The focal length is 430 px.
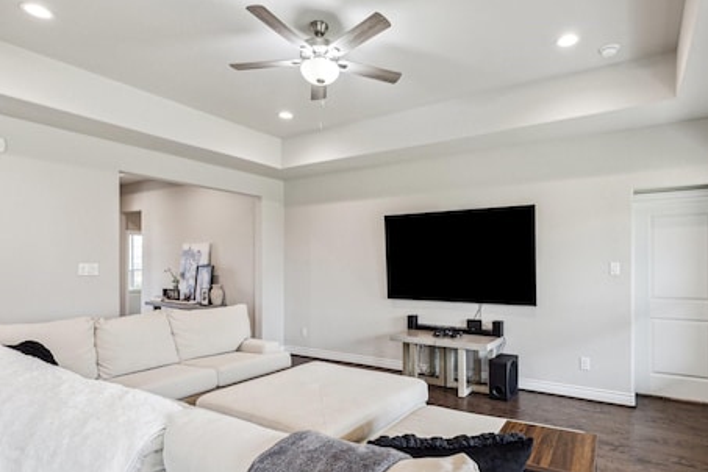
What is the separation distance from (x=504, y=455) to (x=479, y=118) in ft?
11.4

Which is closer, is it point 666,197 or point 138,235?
point 666,197

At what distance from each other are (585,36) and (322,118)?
104 inches

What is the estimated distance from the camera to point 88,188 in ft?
14.3

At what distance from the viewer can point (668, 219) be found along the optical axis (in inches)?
144

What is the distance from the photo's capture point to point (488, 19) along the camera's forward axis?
275cm

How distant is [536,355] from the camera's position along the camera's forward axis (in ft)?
13.2

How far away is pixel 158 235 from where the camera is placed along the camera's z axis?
755cm

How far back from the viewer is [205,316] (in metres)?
4.00

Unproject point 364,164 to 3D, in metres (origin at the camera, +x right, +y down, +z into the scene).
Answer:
(0.16, -0.83, 5.21)

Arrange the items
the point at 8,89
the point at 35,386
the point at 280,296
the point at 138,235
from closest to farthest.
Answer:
1. the point at 35,386
2. the point at 8,89
3. the point at 280,296
4. the point at 138,235

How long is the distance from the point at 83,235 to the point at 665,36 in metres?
5.01

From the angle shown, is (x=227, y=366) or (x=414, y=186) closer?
(x=227, y=366)

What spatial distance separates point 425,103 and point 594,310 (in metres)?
2.53

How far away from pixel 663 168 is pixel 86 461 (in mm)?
4238

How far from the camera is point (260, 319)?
19.3 feet

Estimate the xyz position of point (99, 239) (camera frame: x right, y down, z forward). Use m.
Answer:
(-2.36, 0.05, 4.38)

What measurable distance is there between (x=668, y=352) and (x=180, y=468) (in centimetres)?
419

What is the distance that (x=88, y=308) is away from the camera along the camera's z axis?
4295mm

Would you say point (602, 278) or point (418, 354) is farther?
point (418, 354)

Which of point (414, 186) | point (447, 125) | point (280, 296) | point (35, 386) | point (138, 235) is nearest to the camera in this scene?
point (35, 386)

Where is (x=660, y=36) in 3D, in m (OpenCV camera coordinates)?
(2.10, -1.36, 2.80)

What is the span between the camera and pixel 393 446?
116cm
